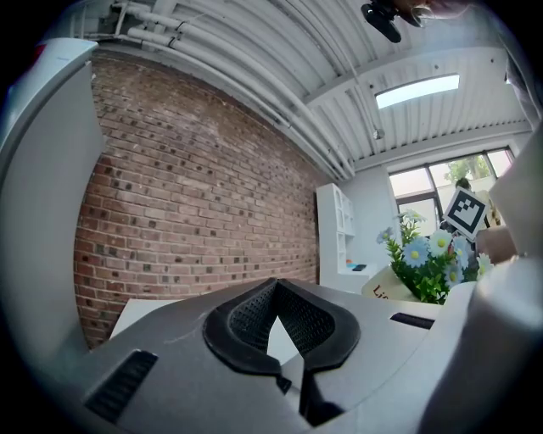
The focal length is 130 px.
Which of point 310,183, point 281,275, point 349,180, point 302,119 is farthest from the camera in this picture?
point 349,180

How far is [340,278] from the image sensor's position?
4.298 ft

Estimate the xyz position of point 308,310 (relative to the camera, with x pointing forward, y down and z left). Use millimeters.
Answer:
(69, 59, -22)

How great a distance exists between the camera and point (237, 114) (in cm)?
104.9

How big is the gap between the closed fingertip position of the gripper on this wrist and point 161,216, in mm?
792

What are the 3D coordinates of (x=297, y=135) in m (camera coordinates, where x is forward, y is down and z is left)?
(1.501, -1.073, -0.306)

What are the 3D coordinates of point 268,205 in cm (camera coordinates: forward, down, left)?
(116.5, -10.5, 4.9)

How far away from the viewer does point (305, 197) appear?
163.0cm

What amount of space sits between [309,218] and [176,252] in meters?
1.434

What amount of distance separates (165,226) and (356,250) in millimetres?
2658

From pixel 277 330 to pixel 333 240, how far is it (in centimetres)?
127.6

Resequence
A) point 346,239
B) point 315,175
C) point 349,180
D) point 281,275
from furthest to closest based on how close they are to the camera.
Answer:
point 349,180, point 346,239, point 315,175, point 281,275

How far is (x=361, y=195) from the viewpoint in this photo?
2.255m

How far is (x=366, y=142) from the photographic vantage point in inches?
74.39

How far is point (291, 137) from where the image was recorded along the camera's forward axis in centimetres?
163.5

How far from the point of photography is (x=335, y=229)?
1.471m

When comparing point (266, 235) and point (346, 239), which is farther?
point (346, 239)

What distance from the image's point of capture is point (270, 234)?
1127mm

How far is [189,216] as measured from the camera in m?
0.696

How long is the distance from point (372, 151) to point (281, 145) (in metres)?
2.066

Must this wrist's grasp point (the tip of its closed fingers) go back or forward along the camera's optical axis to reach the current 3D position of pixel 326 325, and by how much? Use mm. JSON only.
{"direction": "back", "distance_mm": 55}

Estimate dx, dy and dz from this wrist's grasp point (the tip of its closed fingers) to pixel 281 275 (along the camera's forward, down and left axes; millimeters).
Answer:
(1031, 492, -60)

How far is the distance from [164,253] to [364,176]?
10.432 feet

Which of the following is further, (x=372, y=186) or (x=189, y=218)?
(x=372, y=186)

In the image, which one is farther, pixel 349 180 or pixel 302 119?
pixel 349 180

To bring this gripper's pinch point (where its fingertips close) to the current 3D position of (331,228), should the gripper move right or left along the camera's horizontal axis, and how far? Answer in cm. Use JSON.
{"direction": "right", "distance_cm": 70.2}

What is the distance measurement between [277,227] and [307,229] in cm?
51.8
